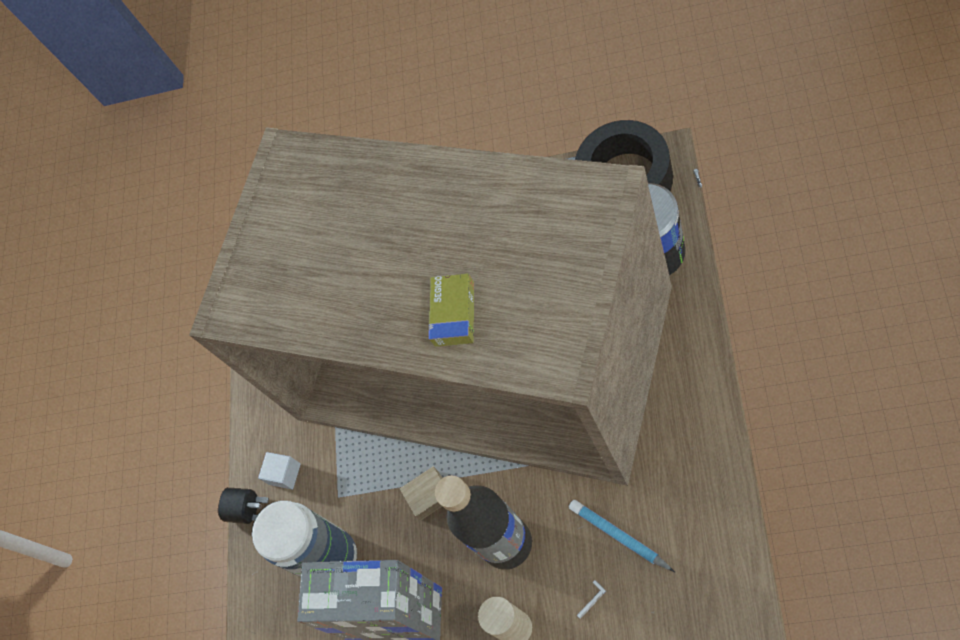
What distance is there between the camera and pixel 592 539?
1.23 m

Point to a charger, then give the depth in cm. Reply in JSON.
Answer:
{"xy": [239, 505], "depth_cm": 131.3}

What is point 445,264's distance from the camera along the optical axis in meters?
1.09

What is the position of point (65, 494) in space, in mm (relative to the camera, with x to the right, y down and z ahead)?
(-860, 362, 2320)

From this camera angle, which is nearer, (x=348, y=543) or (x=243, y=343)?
(x=243, y=343)

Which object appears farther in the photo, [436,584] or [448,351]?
[436,584]

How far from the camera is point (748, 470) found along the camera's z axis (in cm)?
121.6

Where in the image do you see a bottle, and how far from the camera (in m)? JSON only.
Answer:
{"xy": [484, 523], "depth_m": 1.100}

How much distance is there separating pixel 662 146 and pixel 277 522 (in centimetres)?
62.7

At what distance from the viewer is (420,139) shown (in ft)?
8.02

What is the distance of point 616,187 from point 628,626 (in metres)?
0.47

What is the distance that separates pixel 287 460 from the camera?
132.3 centimetres

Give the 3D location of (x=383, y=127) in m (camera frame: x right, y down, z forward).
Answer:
(-0.214, -0.428, 2.483)

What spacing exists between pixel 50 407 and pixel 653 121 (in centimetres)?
142.4

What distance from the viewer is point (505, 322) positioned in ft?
3.43

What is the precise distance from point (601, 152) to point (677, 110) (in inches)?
38.92

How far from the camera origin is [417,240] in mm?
1105

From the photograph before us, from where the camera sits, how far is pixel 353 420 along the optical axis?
1343mm

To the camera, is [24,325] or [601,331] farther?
[24,325]
